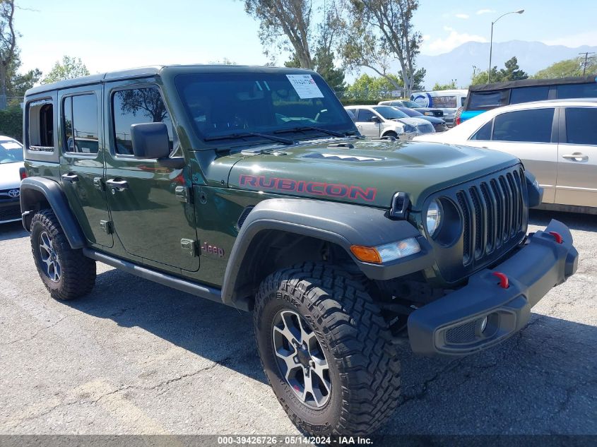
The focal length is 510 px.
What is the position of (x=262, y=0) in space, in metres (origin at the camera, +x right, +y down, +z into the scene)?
(-2.51, -15.56, 35.25)

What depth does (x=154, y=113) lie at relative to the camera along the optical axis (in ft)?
11.3

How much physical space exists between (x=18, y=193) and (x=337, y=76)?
145 feet

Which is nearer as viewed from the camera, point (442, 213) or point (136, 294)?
point (442, 213)

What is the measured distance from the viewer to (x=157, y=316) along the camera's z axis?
4.40 m

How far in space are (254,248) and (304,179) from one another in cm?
47

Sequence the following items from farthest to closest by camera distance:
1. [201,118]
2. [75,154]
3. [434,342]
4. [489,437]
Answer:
[75,154] > [201,118] > [489,437] > [434,342]

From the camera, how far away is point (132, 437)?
2779 millimetres

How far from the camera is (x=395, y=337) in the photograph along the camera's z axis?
250cm

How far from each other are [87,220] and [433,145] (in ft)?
9.54

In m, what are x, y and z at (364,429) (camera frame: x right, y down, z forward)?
(0.31, 0.96, 2.36)

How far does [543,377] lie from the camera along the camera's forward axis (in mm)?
3086

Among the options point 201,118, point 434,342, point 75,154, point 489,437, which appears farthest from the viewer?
point 75,154

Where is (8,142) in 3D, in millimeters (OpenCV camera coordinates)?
(-5620, -1559, 9789)

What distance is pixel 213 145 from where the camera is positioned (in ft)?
10.6

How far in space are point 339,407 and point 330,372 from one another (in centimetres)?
16

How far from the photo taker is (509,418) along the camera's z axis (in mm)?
2727

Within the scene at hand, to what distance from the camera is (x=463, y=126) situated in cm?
712

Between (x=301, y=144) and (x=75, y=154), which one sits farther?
(x=75, y=154)

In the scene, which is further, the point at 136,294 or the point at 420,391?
the point at 136,294

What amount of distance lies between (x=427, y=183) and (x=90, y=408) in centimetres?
239

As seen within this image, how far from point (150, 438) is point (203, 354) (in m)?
0.95

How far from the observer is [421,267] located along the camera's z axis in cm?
228
